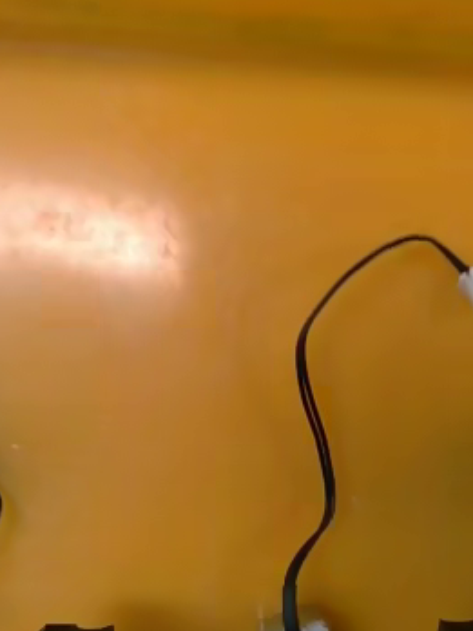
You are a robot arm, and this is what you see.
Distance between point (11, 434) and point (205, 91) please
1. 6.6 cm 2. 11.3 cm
1. 6.6 cm
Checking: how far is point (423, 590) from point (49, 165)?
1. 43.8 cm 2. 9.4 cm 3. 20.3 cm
2. 9.4 cm
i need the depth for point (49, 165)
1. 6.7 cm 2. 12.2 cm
2. 12.2 cm
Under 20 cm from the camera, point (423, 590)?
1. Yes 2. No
1. Yes
